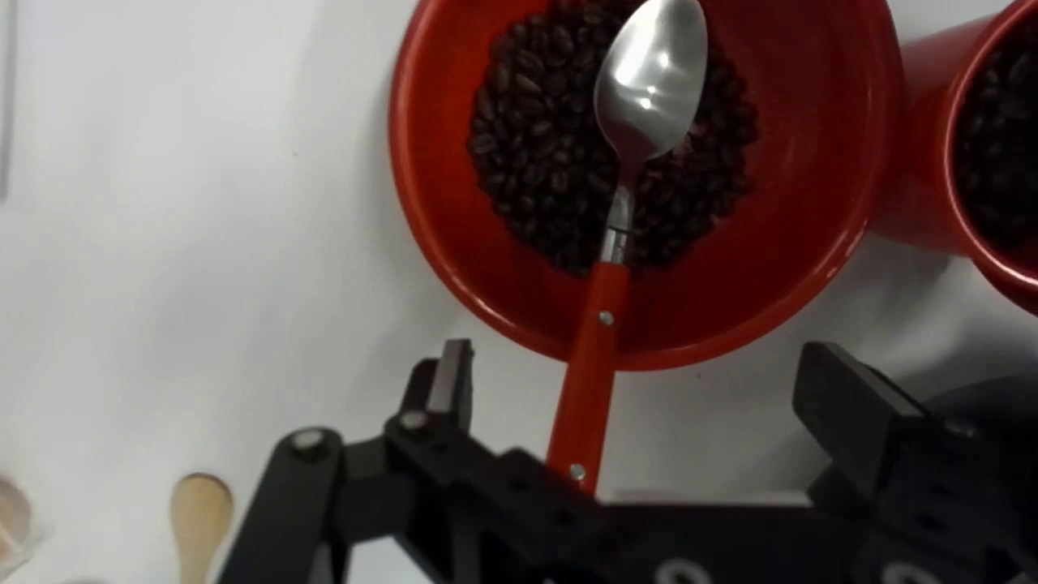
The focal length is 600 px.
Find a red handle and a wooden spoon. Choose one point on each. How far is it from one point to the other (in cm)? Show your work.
Red handle: at (581, 414), depth ≈ 17.1 cm
Wooden spoon: at (203, 501), depth ≈ 28.8 cm
Offset in the image plane ≈ 18.3 cm
Depth offset = 28.8 - 17.1 = 11.7 cm
Distance = √(offset in the image plane² + depth offset²) = √(18.3² + 11.7²) = 21.7 cm
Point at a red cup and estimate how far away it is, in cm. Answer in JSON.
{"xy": [920, 217], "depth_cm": 18.1}
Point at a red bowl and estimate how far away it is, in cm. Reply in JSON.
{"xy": [808, 47], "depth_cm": 20.0}
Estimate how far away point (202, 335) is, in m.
0.274
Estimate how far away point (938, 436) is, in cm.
11.4
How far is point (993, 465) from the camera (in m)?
0.109
